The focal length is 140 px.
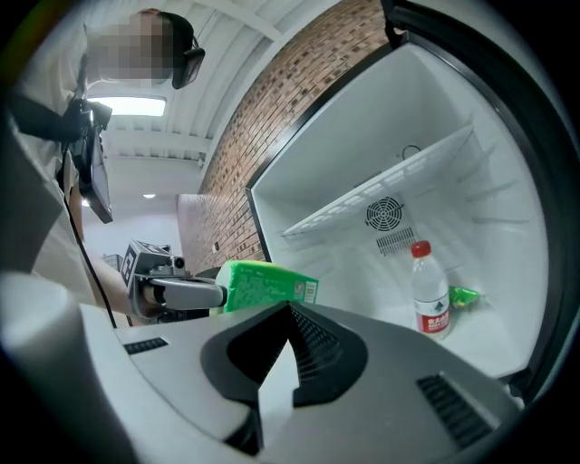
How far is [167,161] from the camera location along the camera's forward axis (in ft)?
4.879

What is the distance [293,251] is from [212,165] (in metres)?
1.659

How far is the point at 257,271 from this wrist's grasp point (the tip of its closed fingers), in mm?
39

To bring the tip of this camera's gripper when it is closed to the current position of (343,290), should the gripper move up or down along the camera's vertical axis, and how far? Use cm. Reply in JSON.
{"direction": "down", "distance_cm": 11.6}

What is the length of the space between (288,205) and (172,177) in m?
2.155

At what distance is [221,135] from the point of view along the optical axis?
1.206 metres

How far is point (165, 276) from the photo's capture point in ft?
0.486

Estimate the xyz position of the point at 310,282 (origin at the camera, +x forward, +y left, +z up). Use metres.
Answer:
(0.173, -0.030, -0.069)

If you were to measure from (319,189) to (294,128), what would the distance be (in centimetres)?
19.3

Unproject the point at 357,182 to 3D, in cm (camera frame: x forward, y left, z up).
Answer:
(31.9, -18.0, 12.3)

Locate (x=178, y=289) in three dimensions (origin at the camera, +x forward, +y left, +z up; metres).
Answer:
(0.122, 0.123, -0.066)

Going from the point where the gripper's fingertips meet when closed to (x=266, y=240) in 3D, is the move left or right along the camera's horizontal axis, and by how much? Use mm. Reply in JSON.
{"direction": "left", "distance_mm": 35}

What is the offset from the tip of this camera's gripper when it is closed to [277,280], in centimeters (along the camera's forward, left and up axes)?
(4.0, 0.4, -0.3)

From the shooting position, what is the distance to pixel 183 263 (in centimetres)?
19.1

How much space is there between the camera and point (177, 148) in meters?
1.286

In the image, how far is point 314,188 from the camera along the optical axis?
339 millimetres

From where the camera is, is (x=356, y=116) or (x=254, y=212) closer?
(x=356, y=116)

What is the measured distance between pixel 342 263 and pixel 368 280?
86 millimetres

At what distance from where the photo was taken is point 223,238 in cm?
133.2

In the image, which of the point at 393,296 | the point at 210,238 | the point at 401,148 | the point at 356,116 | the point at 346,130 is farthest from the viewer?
the point at 210,238

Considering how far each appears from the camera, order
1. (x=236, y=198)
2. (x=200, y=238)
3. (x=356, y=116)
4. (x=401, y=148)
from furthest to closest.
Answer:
1. (x=200, y=238)
2. (x=236, y=198)
3. (x=401, y=148)
4. (x=356, y=116)

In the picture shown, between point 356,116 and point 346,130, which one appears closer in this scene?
point 356,116

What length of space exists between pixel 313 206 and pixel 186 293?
35.5 cm

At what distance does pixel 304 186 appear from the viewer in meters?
0.320

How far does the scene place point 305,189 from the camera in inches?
13.26

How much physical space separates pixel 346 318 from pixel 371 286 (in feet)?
1.047

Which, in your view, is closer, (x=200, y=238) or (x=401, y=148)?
(x=401, y=148)
